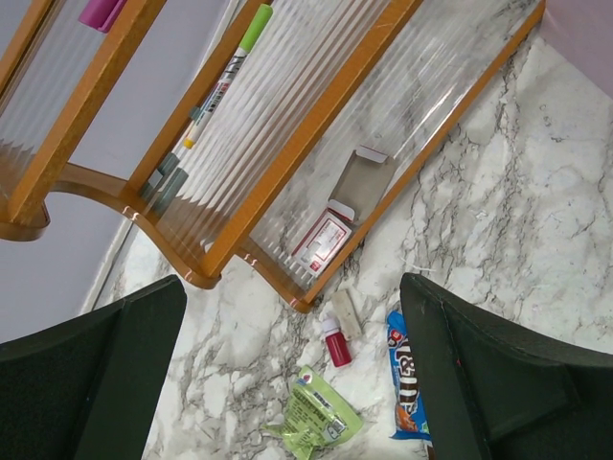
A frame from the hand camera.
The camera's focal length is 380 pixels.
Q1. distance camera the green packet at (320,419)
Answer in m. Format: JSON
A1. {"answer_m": 0.407}

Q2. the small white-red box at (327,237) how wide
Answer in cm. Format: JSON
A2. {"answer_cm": 3.9}

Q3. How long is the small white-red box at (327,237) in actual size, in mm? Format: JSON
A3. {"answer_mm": 69}

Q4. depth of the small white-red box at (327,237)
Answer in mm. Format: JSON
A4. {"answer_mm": 421}

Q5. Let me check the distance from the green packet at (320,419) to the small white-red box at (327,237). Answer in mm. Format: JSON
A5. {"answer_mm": 199}

